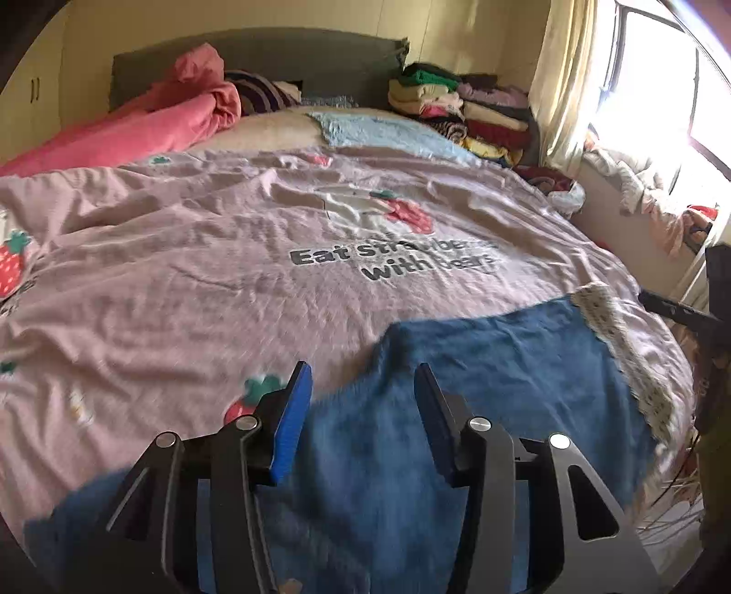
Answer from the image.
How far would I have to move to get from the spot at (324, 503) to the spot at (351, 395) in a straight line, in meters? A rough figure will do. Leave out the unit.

0.06

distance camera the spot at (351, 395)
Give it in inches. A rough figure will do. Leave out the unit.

6

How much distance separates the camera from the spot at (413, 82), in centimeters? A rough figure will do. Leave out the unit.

133

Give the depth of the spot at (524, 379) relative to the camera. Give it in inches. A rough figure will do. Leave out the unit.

7

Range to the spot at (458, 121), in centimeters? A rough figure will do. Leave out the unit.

135

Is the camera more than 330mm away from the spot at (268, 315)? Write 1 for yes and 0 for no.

0

